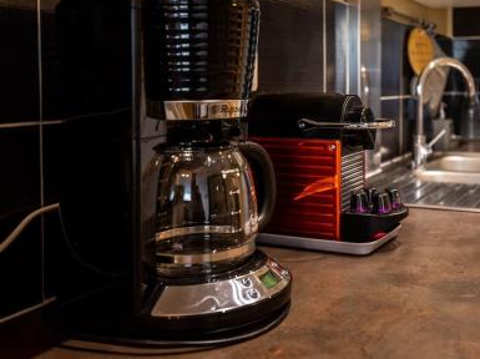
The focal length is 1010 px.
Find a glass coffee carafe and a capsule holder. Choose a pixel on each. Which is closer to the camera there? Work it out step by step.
Glass coffee carafe: pixel (206, 206), depth ≈ 111.7 cm
Capsule holder: pixel (370, 224), depth ≈ 135.4 cm
Compare the depths: 111.7 < 135.4
Closer to the camera: glass coffee carafe
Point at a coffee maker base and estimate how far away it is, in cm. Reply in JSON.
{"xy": [185, 311], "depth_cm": 104.5}
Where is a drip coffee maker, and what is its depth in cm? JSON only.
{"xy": [168, 168], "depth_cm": 110.3}
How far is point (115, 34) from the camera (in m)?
1.022
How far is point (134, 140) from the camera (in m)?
1.026
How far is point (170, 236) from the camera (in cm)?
111.2
